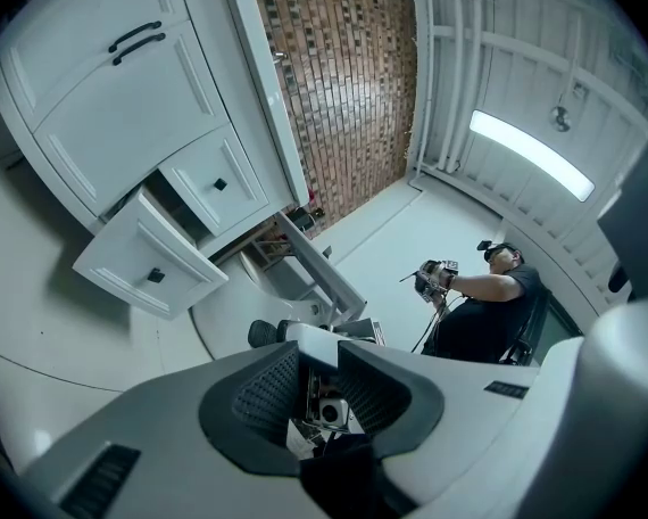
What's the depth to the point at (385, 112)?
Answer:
About 113.4 cm.
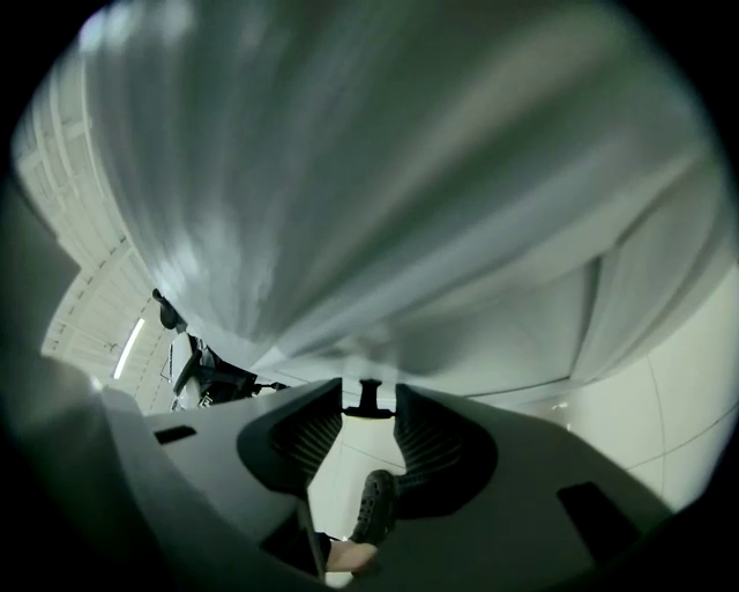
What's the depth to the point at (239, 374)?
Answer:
About 69.8 cm.
